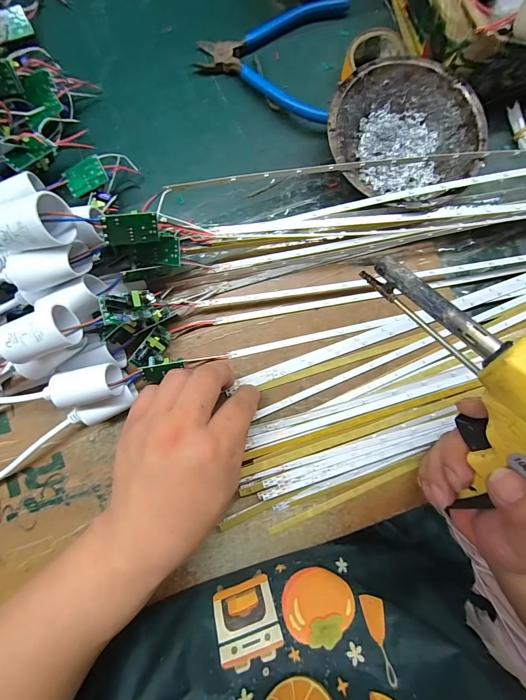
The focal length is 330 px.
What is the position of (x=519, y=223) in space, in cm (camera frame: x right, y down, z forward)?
(23.1, -11.4, 29.7)

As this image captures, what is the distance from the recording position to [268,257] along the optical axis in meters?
0.284

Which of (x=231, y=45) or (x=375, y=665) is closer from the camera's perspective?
(x=375, y=665)

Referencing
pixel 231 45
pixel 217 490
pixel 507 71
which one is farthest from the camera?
pixel 231 45

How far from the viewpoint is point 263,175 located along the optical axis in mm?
249

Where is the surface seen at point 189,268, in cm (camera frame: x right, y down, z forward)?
(-6.6, -7.2, 29.5)

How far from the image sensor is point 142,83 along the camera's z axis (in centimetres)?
30.8

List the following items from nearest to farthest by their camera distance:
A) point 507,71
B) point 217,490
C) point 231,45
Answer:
point 217,490, point 507,71, point 231,45

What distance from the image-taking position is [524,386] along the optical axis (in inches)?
6.51

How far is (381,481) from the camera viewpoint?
28.3 cm

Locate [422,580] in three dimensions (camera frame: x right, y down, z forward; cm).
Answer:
(13.2, 19.1, 27.4)

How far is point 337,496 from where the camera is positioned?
0.926 ft

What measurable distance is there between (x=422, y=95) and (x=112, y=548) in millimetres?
422

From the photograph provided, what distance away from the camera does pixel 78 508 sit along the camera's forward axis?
27.9 centimetres

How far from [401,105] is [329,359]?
238 millimetres

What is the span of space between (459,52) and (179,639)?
492mm

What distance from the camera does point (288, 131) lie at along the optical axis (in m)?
0.308

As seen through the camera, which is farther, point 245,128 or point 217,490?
point 245,128

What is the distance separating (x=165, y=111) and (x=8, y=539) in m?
0.400

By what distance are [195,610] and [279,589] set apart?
64mm

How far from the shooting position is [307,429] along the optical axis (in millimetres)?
276

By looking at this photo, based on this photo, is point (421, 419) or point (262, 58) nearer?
point (421, 419)

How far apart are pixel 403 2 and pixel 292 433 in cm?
40.2
